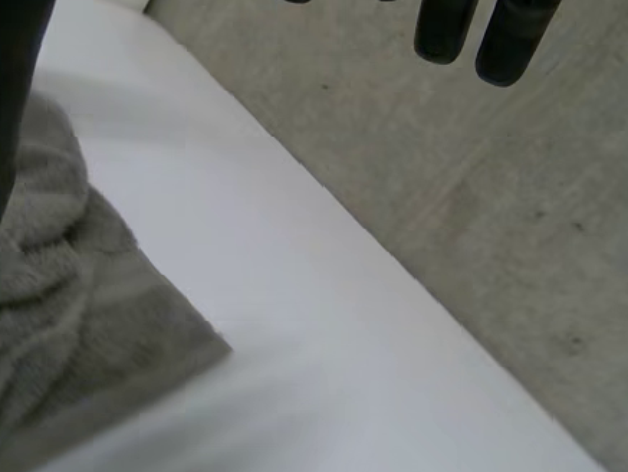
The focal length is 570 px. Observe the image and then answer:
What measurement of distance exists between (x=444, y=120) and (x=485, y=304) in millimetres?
216

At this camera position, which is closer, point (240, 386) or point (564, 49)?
point (240, 386)

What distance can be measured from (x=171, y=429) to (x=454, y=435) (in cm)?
26.4

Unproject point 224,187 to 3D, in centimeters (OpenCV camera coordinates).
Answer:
(-9.6, -5.2, 60.6)

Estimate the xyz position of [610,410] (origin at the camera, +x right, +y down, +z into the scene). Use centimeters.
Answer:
(30.0, 17.7, 60.6)

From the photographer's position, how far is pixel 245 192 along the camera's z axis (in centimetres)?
62.4

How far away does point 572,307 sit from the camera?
0.616 meters

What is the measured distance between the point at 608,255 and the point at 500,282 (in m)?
0.111

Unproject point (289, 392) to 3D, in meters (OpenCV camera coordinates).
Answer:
(-0.018, 0.112, 0.416)

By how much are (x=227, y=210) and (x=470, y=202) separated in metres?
0.281

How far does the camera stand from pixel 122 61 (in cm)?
70.4

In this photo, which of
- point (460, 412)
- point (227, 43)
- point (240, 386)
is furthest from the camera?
point (227, 43)

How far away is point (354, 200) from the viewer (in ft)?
2.419

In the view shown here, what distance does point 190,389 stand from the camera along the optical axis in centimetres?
36.2

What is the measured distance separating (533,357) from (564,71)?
1.007 feet

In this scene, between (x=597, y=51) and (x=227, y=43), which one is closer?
(x=597, y=51)

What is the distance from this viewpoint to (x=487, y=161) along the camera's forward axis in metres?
0.649

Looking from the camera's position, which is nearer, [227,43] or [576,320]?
[576,320]

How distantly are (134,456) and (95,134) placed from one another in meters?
0.347

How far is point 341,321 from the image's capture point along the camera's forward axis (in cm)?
52.9

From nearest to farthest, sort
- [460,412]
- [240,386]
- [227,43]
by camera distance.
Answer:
[240,386]
[460,412]
[227,43]

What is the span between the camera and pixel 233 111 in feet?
2.574

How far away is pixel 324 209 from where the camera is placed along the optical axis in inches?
27.72
